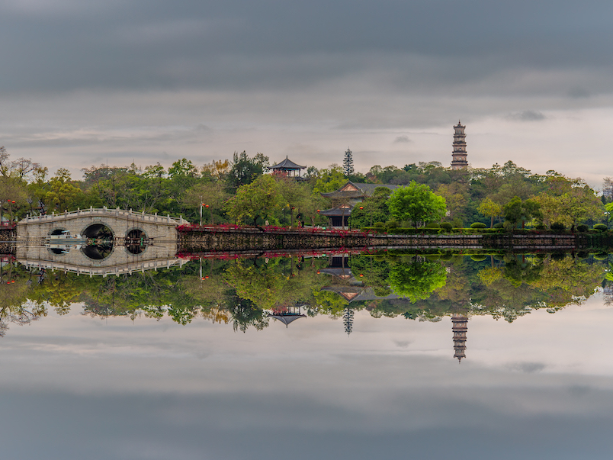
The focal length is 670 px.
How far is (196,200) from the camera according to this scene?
68862 millimetres

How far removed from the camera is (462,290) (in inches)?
931

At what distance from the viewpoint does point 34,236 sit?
54.6m

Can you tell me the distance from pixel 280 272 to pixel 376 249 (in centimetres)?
2411

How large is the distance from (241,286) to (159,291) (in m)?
3.04

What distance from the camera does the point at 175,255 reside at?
46342 mm

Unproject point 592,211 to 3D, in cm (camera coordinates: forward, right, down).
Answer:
(6864, 2959, -189)

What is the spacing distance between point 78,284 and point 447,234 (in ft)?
126

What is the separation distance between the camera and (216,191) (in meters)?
71.1

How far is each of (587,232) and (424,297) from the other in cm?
4398

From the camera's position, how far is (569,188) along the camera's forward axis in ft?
245

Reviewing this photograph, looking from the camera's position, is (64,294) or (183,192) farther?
(183,192)

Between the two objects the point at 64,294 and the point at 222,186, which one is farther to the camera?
the point at 222,186

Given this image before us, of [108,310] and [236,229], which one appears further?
[236,229]

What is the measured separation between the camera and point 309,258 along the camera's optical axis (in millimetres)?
45008

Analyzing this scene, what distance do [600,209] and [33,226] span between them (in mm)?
57513

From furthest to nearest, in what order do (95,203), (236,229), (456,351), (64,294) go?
(95,203) > (236,229) > (64,294) > (456,351)

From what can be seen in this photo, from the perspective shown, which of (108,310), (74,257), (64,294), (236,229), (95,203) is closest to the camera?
(108,310)

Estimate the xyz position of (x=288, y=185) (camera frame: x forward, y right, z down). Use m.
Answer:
(74.76, -1.98, -4.90)

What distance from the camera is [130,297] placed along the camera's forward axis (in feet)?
70.3

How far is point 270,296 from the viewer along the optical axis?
21.5 m

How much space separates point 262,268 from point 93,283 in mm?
10470

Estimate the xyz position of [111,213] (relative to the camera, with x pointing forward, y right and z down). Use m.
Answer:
(50.42, -14.44, -1.24)
